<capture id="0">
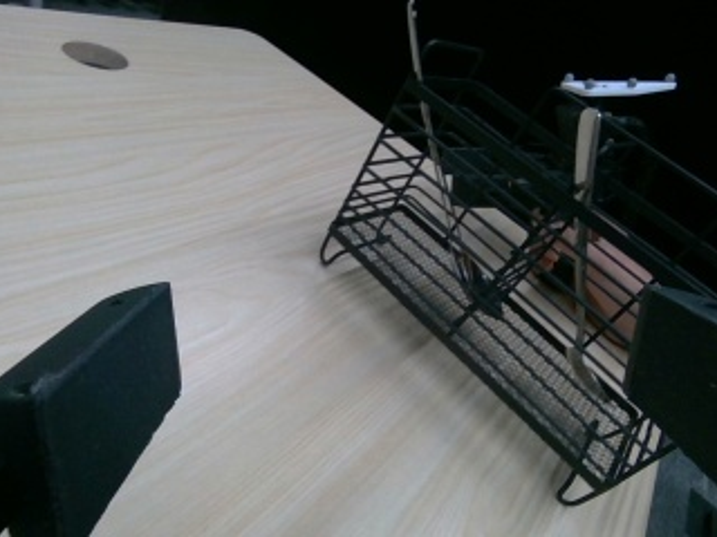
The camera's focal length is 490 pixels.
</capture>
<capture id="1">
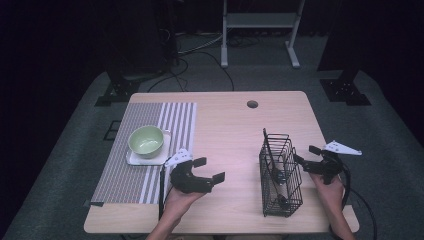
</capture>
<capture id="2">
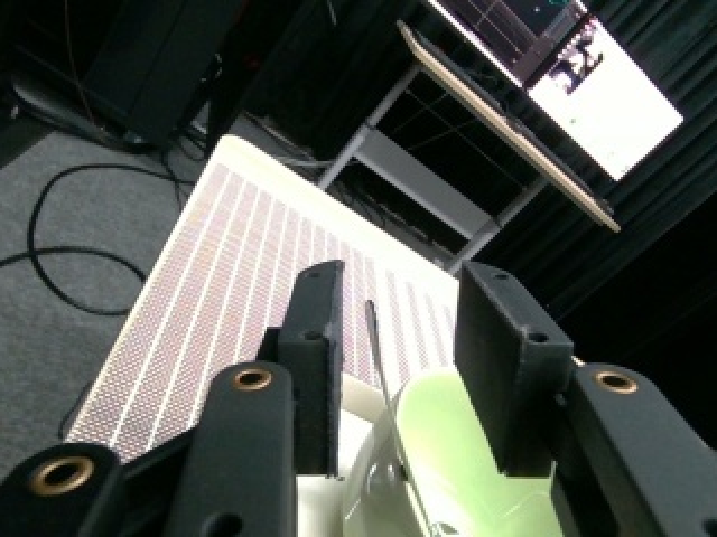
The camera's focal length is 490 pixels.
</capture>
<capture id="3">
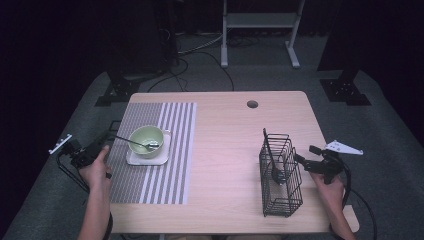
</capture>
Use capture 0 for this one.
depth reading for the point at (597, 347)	14.6 inches
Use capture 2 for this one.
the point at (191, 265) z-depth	10.8 inches
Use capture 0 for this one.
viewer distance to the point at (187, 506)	7.0 inches
